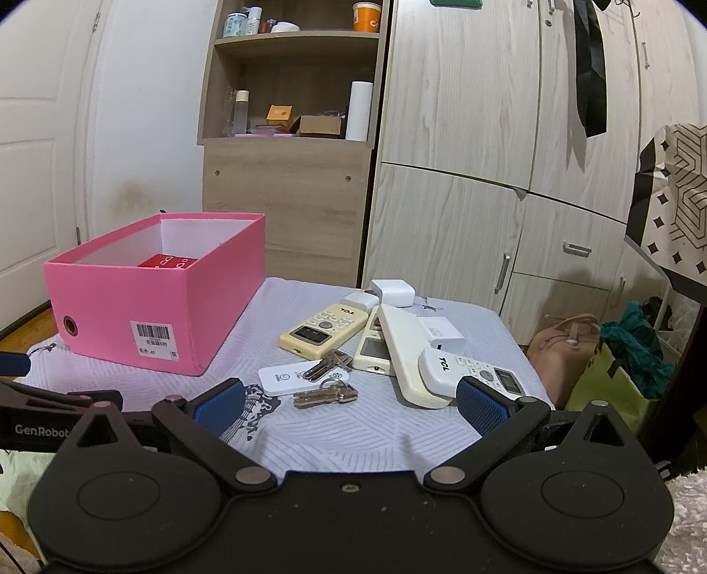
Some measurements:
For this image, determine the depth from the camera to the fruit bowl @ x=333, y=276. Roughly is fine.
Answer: no fruit bowl visible
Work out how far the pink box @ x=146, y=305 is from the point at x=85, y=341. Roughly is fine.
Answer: approx. 0.12 metres
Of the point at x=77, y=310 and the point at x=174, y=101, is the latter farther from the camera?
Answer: yes
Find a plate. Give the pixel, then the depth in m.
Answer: not in view
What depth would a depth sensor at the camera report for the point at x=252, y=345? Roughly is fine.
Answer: approx. 0.36 metres
